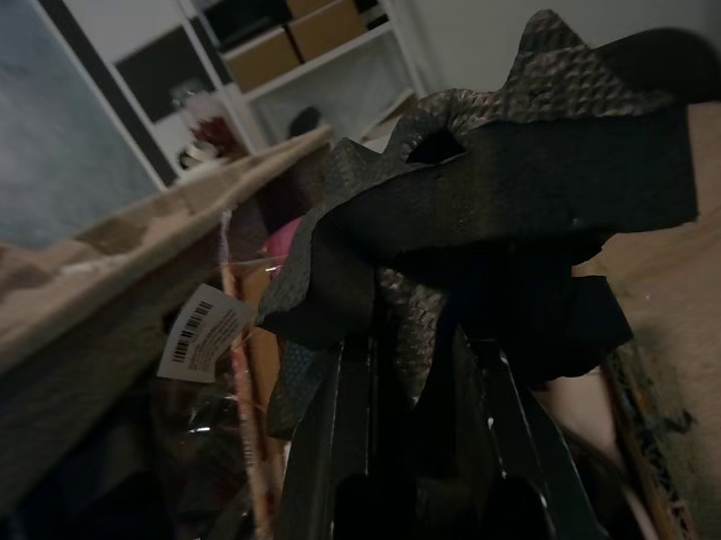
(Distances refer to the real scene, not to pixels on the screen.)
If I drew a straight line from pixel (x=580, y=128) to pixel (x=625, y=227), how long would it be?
roughly 1.8 cm
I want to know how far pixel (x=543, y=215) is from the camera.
roughly 7.8 cm
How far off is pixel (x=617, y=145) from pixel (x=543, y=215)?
roughly 1.6 cm
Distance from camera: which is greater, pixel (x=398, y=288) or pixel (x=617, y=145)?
pixel (x=398, y=288)
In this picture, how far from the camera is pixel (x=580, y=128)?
roughly 7.7 cm
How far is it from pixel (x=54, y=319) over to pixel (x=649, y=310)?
roughly 38.9 cm
